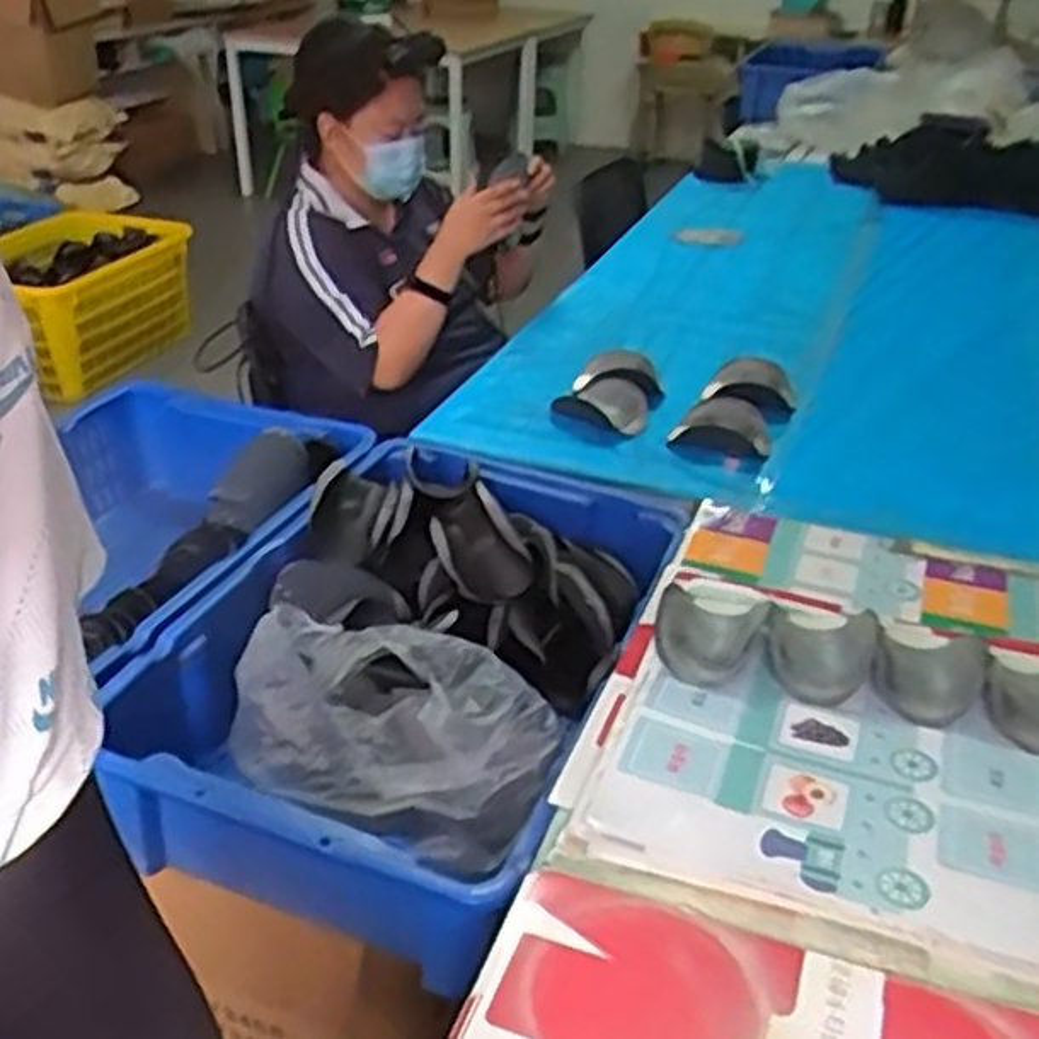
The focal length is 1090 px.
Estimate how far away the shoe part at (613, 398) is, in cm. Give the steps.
Endpoints: (551, 409), (662, 391)
Actual size ≈ 16.3 cm
Apparent size = √((662 − 551)² + (409 − 391)²) = 112 px
Depth = focal length × actual size ÷ apparent size = 1090 × 16.3 ÷ 112 = 158.6 cm
